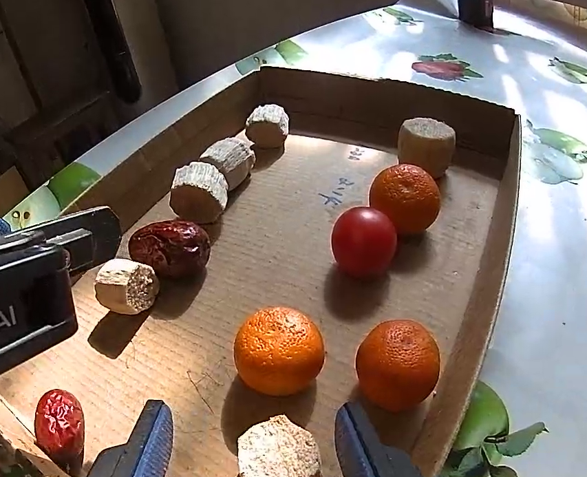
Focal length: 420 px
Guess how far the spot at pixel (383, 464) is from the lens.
I'd estimate 0.083 meters.
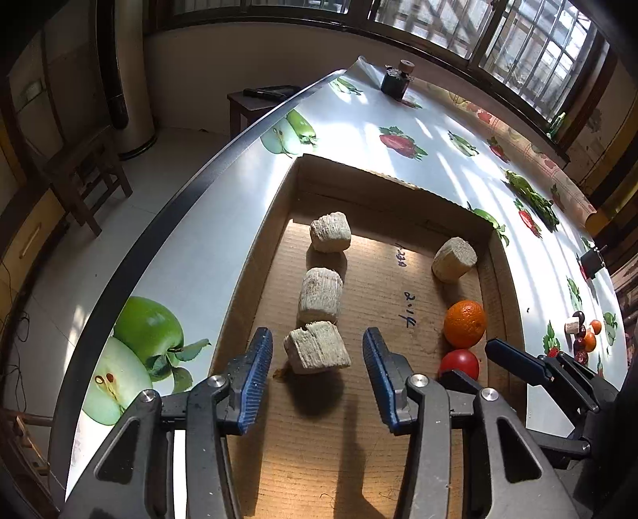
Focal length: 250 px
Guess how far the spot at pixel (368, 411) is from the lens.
I'd estimate 0.130 meters.
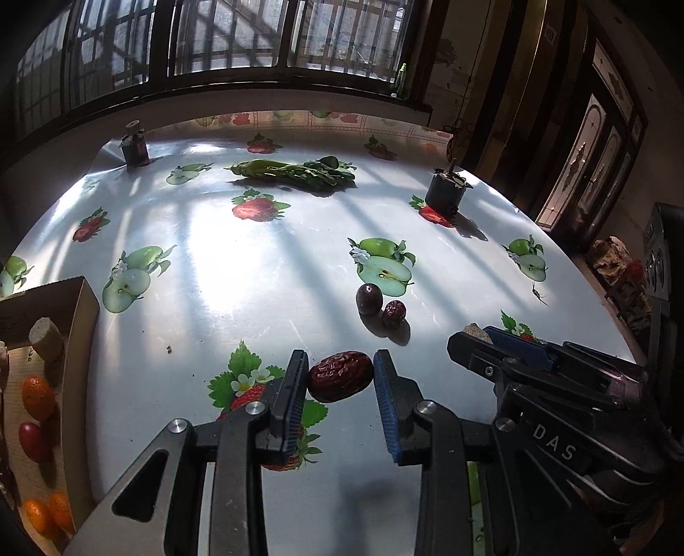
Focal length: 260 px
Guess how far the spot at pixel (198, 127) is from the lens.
I'd estimate 0.450 meters.
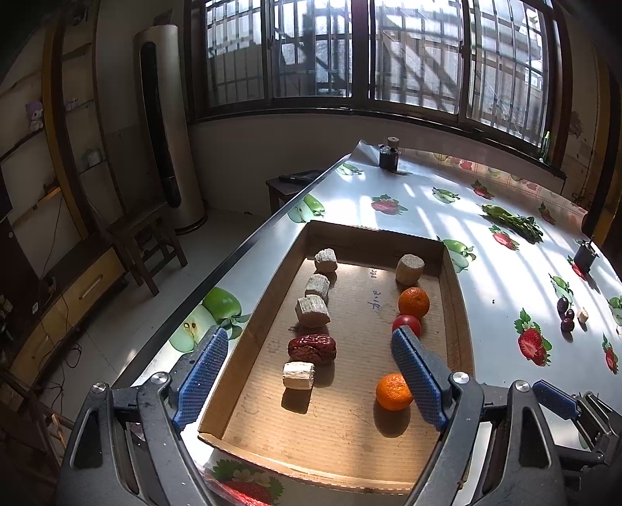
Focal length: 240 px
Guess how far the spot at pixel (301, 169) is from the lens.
I'd estimate 1.489 meters.
